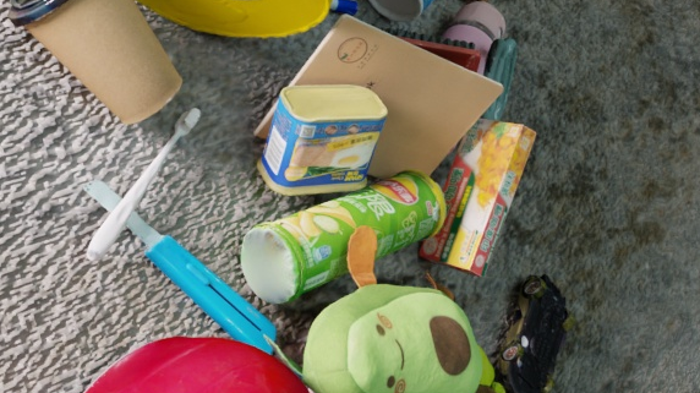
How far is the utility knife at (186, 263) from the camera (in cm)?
92.2
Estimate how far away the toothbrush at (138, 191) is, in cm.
91.0
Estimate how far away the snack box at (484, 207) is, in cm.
113.5
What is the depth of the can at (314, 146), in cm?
101.0
